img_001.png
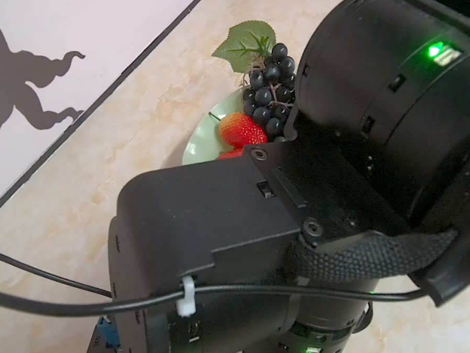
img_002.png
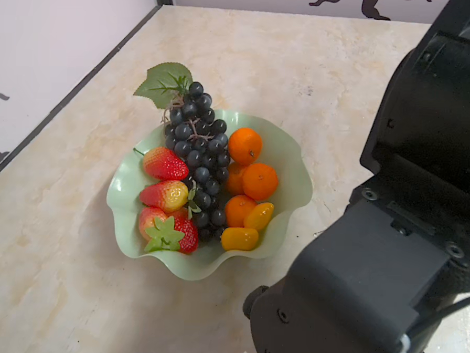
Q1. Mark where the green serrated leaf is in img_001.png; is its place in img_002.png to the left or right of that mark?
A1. left

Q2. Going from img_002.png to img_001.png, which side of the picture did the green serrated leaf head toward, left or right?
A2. right

